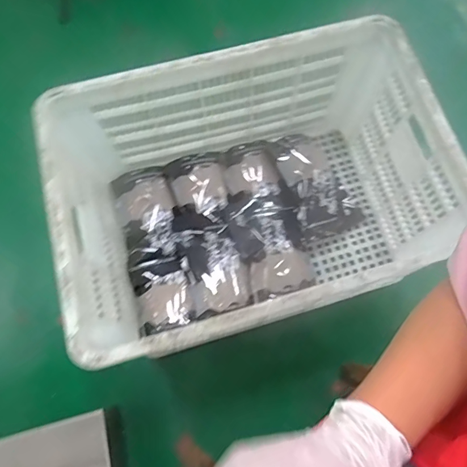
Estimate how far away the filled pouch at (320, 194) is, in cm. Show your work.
Edges: (282, 137), (340, 233)
Actual span ≈ 25.0 cm
Span in the image = √((340 - 282)² + (233 - 137)²) = 112 px
Focal length ≈ 410 px
Depth = focal length × actual span / span in the image = 410 × 25.0 / 112 = 91.5 cm
